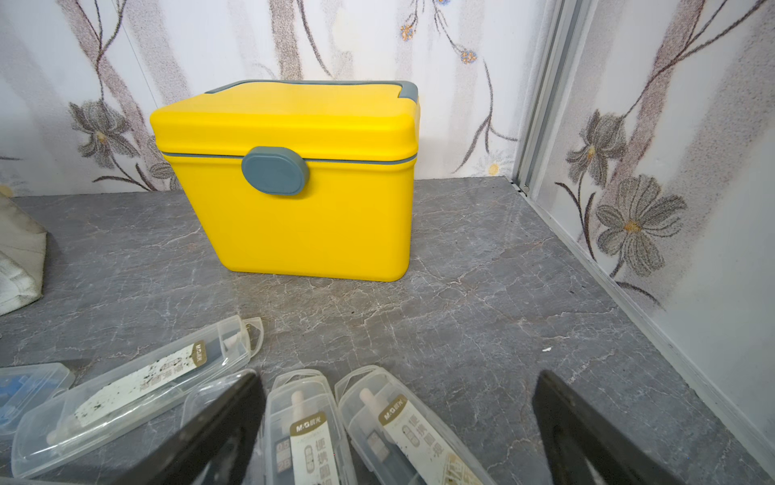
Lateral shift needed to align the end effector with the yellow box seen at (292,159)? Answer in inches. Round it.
3 in to the left.

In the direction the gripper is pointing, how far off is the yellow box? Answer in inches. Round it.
Roughly 5 in.

